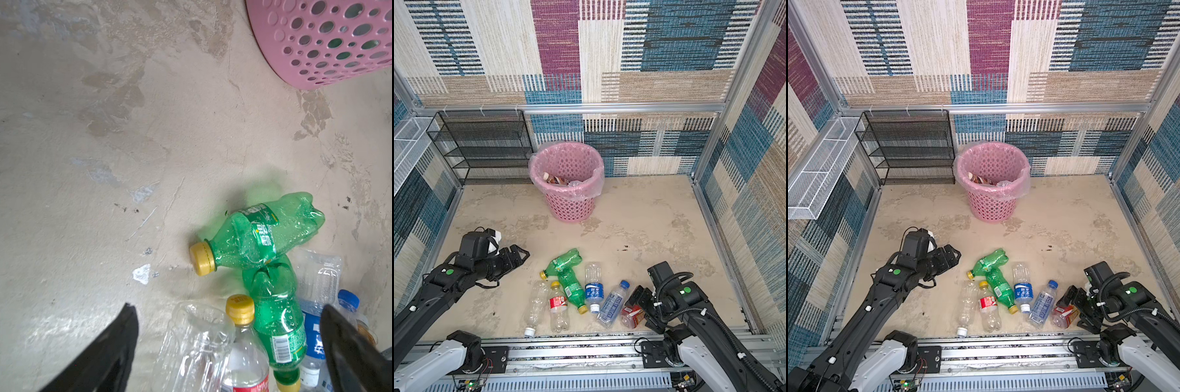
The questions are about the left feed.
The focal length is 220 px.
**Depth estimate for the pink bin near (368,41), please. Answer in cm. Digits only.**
19.3

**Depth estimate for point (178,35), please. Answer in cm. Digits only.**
22.7

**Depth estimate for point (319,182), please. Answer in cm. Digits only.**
34.3

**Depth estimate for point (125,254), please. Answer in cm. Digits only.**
21.0

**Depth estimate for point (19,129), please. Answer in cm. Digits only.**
17.7

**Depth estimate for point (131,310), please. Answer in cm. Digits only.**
9.4

